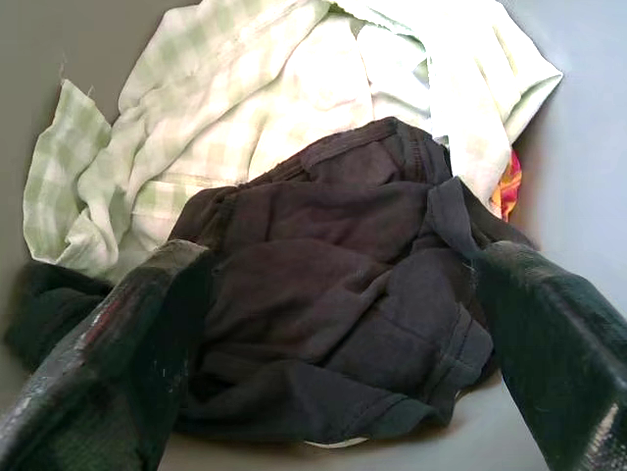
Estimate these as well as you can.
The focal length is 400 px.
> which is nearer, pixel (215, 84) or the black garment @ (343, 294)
the black garment @ (343, 294)
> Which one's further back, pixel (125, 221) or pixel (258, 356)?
pixel (125, 221)
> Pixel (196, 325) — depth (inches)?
3.4 inches
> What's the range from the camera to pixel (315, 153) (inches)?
8.1 inches
